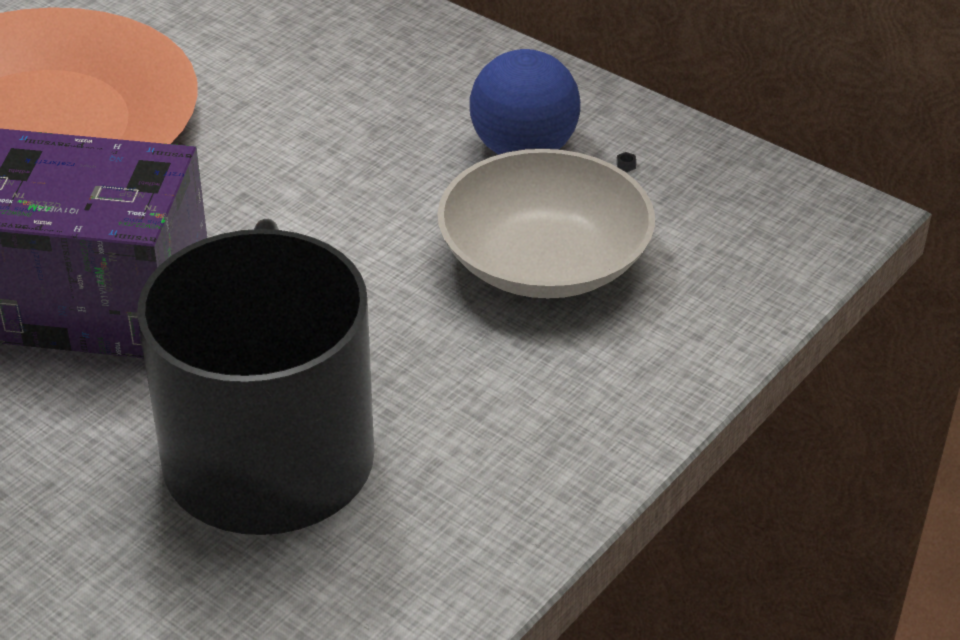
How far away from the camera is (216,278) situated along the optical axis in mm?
766

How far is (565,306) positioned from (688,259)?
0.230ft

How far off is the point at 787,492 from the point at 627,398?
414 millimetres

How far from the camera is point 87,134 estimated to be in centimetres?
94.7

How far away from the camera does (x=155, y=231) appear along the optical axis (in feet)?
2.579

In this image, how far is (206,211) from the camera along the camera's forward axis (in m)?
0.907

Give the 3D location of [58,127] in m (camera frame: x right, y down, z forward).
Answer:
(-0.220, -0.101, 0.951)

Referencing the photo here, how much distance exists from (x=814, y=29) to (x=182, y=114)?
1.112ft

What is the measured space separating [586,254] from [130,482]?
248 mm

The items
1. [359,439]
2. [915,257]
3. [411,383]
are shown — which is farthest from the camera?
[915,257]

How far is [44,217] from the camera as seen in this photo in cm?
79.3

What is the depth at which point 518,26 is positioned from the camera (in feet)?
3.674

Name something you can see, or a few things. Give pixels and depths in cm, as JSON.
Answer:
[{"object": "bowl", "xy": [546, 222], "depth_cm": 89.6}, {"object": "ball", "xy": [524, 102], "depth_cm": 89.9}]

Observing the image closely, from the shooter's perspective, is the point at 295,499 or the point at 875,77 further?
the point at 875,77

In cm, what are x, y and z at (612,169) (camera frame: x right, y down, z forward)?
(6.5, -7.4, 88.9)

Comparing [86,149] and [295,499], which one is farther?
[86,149]

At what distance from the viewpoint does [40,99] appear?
97.0 centimetres

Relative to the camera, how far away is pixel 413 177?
0.929 m
